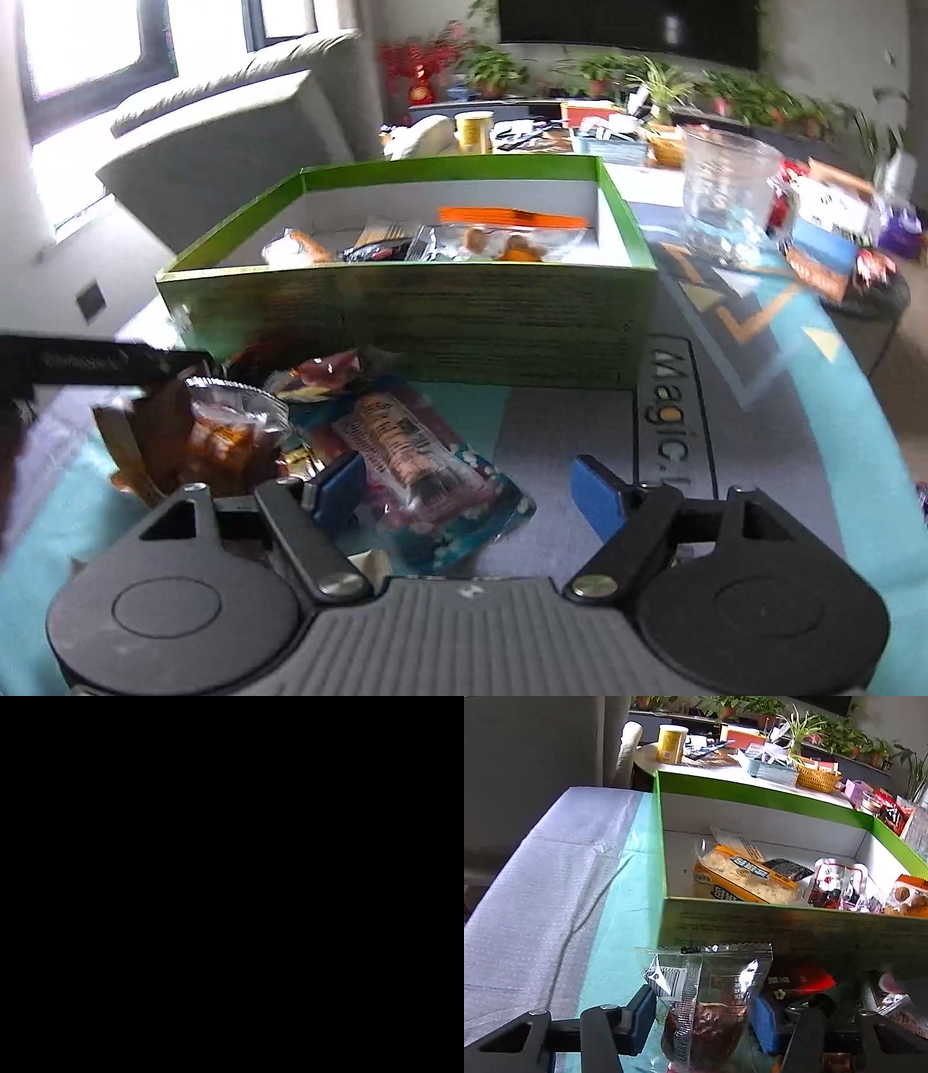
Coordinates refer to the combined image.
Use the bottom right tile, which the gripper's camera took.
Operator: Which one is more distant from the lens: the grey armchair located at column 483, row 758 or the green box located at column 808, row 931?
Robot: grey armchair
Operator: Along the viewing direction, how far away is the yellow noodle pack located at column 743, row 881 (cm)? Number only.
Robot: 22.1
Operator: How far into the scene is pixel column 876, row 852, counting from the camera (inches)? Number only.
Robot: 14.2
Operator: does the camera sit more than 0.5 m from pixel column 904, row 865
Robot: No.
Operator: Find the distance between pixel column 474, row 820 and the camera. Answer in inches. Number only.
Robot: 24.8
